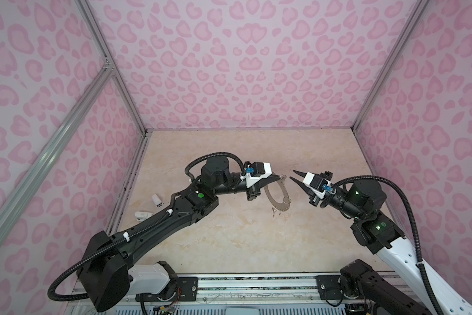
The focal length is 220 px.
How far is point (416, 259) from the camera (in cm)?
46.9
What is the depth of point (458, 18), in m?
0.692
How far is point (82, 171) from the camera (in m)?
0.808
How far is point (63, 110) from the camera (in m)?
0.726
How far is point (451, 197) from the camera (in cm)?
73.3
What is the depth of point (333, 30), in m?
0.880
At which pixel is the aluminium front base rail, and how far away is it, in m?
(280, 288), 0.763 m
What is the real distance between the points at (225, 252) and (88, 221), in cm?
52.7
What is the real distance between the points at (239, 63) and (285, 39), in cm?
21.2
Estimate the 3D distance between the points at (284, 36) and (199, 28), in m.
0.346
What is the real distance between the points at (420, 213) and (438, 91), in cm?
45.6
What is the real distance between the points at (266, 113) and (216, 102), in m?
0.271
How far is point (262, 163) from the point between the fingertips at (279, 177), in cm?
12.3
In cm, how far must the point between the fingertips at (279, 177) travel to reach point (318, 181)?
14.4
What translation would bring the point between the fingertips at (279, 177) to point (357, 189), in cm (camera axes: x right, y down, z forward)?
15.6, 0.9, -13.7
